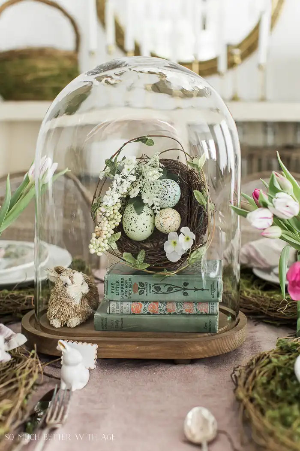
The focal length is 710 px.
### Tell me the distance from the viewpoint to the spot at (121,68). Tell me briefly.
Roughly 1.189 metres from the viewpoint.

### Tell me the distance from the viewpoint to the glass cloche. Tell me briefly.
Roughly 1.102 metres from the viewpoint.

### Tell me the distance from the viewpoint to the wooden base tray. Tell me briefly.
Roughly 1.046 metres from the viewpoint.

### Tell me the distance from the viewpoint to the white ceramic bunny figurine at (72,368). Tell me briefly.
Roughly 0.968 metres from the viewpoint.

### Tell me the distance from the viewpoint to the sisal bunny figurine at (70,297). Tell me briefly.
Roughly 1.104 metres from the viewpoint.

